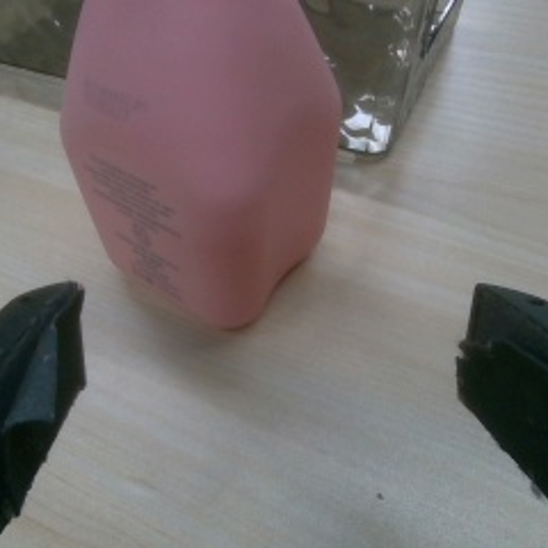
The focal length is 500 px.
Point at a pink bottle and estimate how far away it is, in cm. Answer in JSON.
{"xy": [199, 110], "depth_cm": 11.2}
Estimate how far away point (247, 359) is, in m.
0.170
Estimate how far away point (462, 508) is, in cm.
13.6
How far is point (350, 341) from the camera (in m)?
0.171
